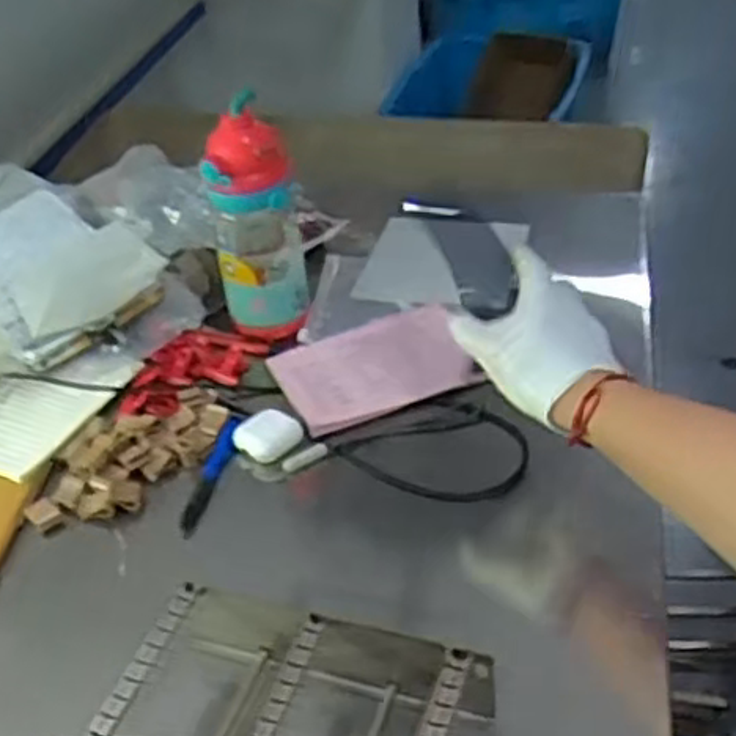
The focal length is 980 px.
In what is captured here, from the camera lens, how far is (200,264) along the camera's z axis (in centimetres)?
92.1

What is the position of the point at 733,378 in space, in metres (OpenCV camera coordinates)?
(0.822, 0.023, 2.234)

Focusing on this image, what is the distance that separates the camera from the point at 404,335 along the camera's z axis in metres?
0.906

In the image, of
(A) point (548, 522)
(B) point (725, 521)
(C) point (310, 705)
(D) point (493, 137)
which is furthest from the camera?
(D) point (493, 137)

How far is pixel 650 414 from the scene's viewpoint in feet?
1.955

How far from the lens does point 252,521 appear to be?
1137 mm

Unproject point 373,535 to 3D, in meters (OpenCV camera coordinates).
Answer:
(0.006, 0.200, 1.168)

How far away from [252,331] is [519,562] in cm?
31.9

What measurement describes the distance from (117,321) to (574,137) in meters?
1.211

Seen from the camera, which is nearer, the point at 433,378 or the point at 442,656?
the point at 442,656

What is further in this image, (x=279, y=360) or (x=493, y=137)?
(x=493, y=137)

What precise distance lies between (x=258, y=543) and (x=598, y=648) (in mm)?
607

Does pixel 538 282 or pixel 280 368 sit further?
pixel 280 368

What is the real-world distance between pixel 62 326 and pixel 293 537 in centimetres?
43.5

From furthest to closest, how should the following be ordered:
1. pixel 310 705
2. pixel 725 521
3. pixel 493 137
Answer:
pixel 493 137 > pixel 310 705 > pixel 725 521

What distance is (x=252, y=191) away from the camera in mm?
810

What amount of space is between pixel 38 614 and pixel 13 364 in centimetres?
24.9

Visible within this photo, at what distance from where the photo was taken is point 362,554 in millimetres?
1189

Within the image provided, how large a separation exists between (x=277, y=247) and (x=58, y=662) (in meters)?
0.391

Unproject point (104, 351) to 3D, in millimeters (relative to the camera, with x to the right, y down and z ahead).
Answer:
(-236, -15, 863)

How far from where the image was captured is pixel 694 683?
1377 mm

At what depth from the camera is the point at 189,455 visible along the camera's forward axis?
77.9 centimetres

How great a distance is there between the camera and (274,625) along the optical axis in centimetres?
59.6
